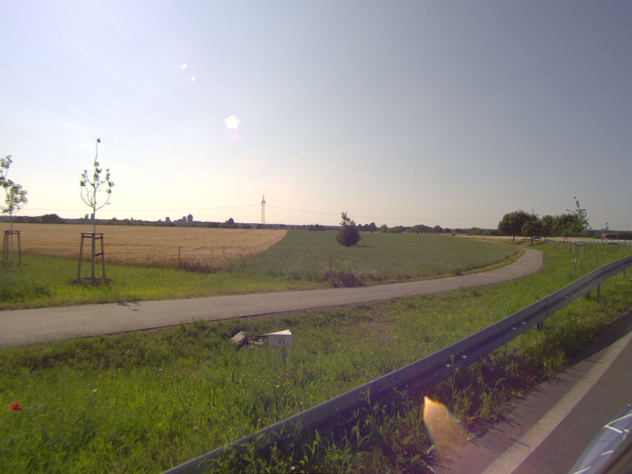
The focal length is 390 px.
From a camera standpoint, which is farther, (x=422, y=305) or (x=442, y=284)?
(x=442, y=284)

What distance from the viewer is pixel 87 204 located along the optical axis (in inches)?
543

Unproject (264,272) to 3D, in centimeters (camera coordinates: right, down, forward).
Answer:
(-243, 161, 1854)

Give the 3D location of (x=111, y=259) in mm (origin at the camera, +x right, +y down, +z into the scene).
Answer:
(-11471, 1206, 21667)

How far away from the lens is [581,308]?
7480mm

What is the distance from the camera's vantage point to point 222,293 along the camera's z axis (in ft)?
40.8

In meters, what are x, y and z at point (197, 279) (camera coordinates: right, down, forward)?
(-5.02, 1.71, 16.48)

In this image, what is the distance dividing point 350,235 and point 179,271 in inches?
2284

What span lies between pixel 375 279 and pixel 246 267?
6618 mm

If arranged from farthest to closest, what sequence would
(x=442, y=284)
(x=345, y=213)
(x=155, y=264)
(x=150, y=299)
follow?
(x=345, y=213)
(x=155, y=264)
(x=442, y=284)
(x=150, y=299)

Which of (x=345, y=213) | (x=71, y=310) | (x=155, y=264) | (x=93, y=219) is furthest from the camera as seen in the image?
(x=345, y=213)

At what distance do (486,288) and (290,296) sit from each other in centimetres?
952

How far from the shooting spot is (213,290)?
1267 cm

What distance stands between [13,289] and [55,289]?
3.37 feet

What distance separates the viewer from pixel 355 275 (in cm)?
1776

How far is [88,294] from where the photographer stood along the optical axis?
1090cm

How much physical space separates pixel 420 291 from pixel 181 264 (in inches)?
457

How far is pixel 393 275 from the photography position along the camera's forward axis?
21.3 metres

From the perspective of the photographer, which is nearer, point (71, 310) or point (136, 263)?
point (71, 310)

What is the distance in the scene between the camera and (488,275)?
26.5 meters

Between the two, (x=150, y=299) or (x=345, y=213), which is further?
(x=345, y=213)

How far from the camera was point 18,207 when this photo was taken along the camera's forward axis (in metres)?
20.1

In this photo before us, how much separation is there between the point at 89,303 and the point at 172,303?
78.3 inches
